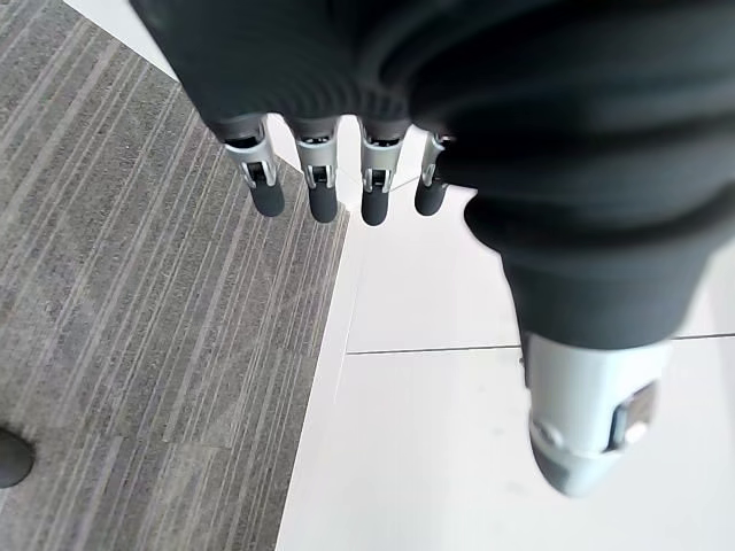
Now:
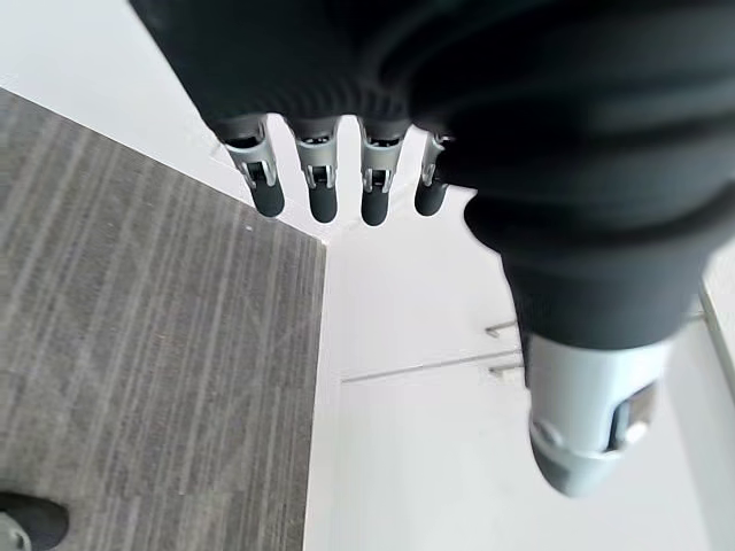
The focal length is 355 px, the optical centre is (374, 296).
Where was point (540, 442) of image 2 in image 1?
on the gripper
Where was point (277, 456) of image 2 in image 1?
[269, 419]
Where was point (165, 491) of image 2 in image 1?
[149, 436]
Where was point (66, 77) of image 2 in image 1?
out of view
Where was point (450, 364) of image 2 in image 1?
[470, 350]
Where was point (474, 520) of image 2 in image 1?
[475, 519]
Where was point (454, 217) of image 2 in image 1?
hidden
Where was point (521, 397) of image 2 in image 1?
hidden
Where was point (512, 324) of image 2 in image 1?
hidden
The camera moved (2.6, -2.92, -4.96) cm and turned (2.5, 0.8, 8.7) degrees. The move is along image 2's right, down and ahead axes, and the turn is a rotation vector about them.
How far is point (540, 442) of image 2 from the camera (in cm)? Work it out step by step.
Match in image 1: it moves with the camera, so can't triangulate
Depth by eye: about 7.7 cm
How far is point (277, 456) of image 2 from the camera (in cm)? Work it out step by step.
Match in image 1: (269, 419)
Lens distortion: small
With the camera's turn undone = (269, 419) rotated by (-2.5, -0.8, -8.7) degrees = (283, 452)
Parallax in x = 283 - 277 = 6 px, too small to triangulate
Depth by eye: about 74.6 cm
